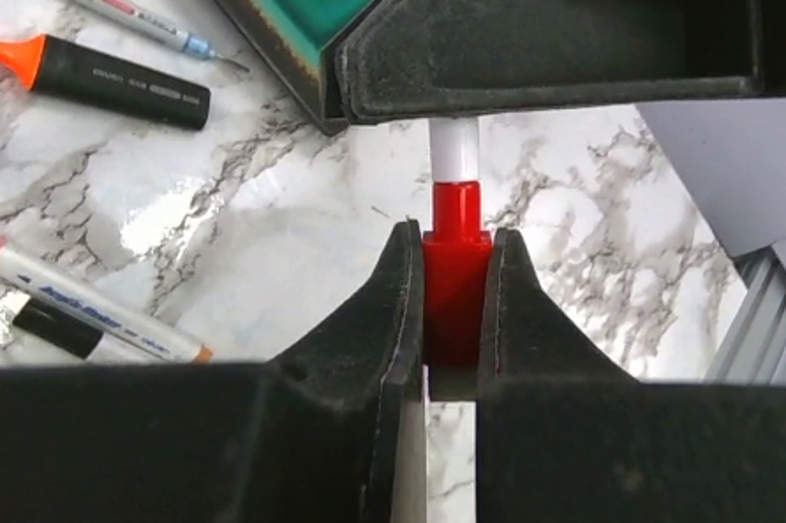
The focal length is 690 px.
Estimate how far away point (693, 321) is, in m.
0.557
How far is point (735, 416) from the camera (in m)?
0.032
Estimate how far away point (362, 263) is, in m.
0.376
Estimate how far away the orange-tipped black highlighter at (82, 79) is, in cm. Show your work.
True size ≈ 2.4 cm
Edges: (78, 100), (90, 49)
Size in pixels = √((90 - 78)² + (100 - 49)²) = 52 px
Depth = focal length · true size / size in pixels = 690 · 2.4 / 52 = 31.8 cm
